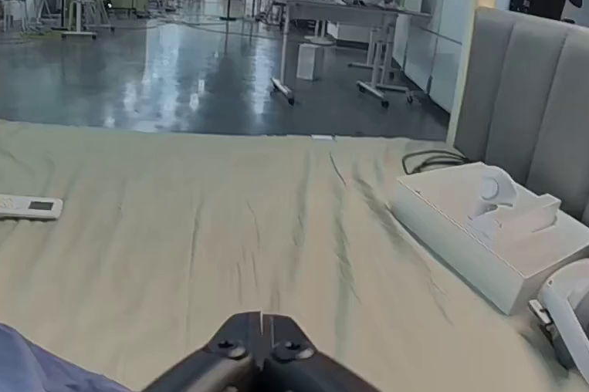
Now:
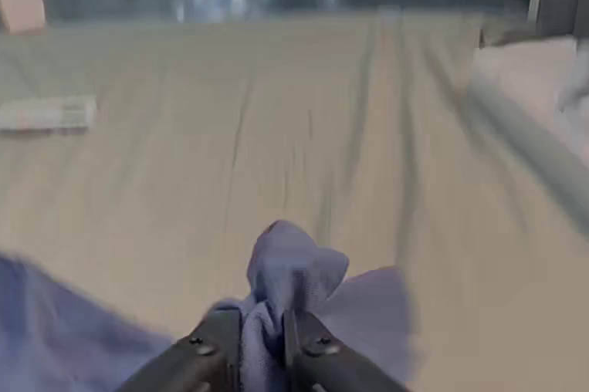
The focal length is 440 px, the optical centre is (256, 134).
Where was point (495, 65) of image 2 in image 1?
[415, 186]
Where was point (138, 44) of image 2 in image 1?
[96, 150]
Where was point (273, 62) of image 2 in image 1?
[221, 177]
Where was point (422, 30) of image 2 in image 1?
[351, 154]
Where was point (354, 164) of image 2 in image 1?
[297, 265]
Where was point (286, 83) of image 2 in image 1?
[234, 196]
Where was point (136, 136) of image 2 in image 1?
[101, 232]
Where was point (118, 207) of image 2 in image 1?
[91, 293]
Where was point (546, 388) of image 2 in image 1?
out of view
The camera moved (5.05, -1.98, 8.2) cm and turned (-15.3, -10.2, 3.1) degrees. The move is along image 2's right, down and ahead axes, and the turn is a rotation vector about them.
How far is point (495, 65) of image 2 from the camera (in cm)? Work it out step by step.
In image 1: (415, 186)
Lens distortion: too large to triangulate
Depth by eye ≈ 54.2 cm
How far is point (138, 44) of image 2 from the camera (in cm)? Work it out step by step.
In image 1: (96, 150)
Lens distortion: too large to triangulate
Depth by eye ≈ 80.6 cm
